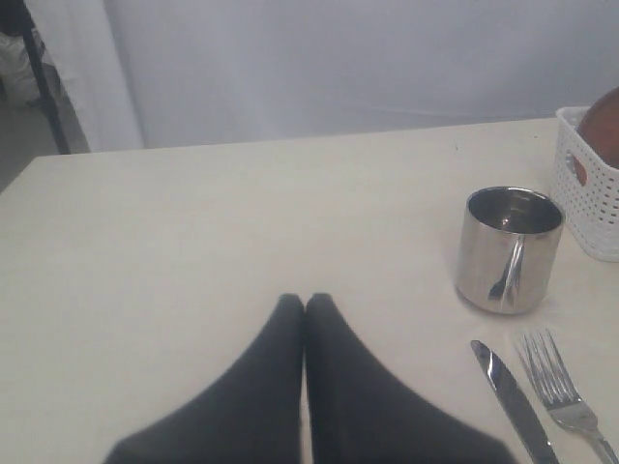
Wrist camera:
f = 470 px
[request] Give an estimate of the distance between the cup at (508, 249) and the pale curtain at (338, 59). Use a full sentence.
[reply] distance from the cup at (508, 249) to the pale curtain at (338, 59) is roughly 19.6in
[request] Tell me how far into the scene the pale curtain at (338, 59) sits, measured from the camera. Use a full sentence.
[reply] The range from the camera to the pale curtain at (338, 59) is 29.5in.
[request] Camera-wise, the spot at pixel (540, 382) or the spot at pixel (520, 30), which is closer? Use a full sentence.
[reply] Of the spot at pixel (520, 30) and the spot at pixel (540, 382), the one nearer the lens is the spot at pixel (540, 382).
[request] Quick one: how much further out is the spot at pixel (185, 157) than the spot at pixel (192, 388)? Use a full sentence.
[reply] The range offset of the spot at pixel (185, 157) beyond the spot at pixel (192, 388) is 12.8in.
[request] The spot at pixel (455, 364) is how far from the camera? Use a full sentence.
[reply] Relative to the camera, the spot at pixel (455, 364) sits at a depth of 13.3in.
